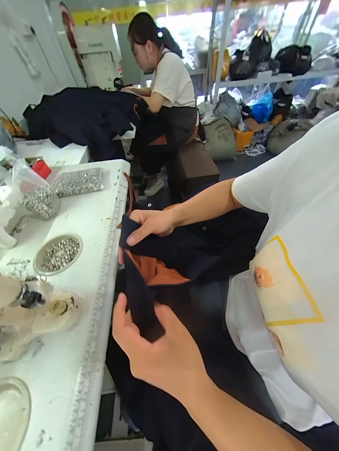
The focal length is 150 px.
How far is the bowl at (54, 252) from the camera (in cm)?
41.0
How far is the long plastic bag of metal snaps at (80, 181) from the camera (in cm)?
55.6
